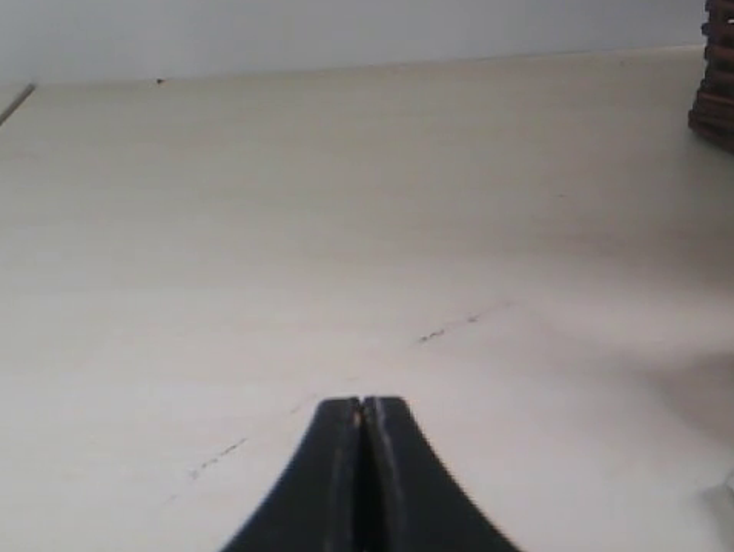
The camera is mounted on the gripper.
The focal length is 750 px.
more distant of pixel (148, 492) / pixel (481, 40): Pixel (481, 40)
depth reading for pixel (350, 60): 65.8 centimeters
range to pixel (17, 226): 49.1 centimeters
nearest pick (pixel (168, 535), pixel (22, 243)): Pixel (168, 535)
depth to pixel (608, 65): 62.7 centimeters
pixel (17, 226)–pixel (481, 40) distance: 39.9 centimeters
